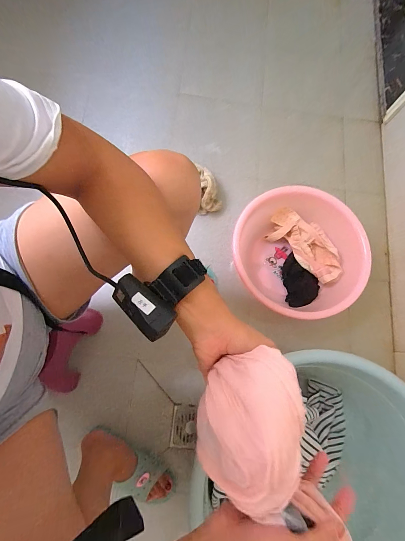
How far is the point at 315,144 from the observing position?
994 mm

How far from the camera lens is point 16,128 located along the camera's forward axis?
200 millimetres

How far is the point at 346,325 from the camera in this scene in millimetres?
821

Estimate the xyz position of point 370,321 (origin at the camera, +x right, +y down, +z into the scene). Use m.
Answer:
(0.499, 0.151, 0.800)

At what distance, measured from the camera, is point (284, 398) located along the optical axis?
233mm

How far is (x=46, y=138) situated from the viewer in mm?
217

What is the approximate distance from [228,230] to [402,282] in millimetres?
522

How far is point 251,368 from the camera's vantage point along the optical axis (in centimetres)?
26.3

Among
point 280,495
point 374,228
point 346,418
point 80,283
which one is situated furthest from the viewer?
point 374,228

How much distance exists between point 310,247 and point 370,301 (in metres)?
0.25

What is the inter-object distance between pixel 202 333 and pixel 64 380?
22.71 inches

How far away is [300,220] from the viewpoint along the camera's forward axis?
0.82 metres

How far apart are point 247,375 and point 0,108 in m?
0.30

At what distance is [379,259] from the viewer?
2.790ft

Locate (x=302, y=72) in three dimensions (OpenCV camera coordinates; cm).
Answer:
(51.5, -101.8, 139.1)

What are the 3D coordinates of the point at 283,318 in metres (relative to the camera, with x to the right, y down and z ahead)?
(0.262, 0.156, 0.869)

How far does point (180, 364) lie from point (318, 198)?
0.60 metres

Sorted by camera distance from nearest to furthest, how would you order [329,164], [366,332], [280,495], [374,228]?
[280,495] → [366,332] → [374,228] → [329,164]

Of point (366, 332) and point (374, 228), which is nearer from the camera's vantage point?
point (366, 332)

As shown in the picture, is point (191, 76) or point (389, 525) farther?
point (191, 76)

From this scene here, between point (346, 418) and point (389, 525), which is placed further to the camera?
point (346, 418)

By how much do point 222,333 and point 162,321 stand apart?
0.07 meters

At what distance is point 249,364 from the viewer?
0.878ft
